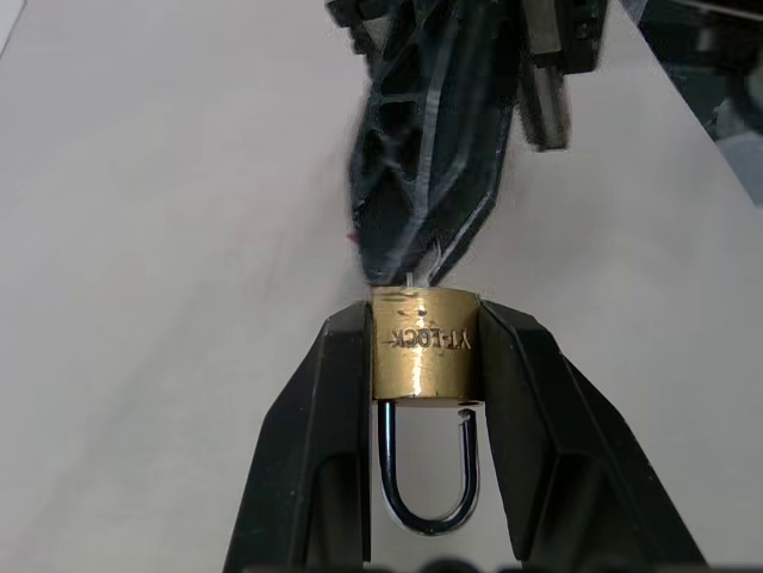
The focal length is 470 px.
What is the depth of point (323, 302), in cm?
18.8
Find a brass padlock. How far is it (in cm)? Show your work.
Location: (422, 347)
Edge pixels: (424, 288), (424, 399)
Span in pixels = 399 − 288 = 111 px
Real span ≈ 2.1 cm
Depth = focal length × real span / span in pixels = 470 × 2.1 / 111 = 8.9 cm
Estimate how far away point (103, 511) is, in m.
0.155
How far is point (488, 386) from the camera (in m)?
0.089
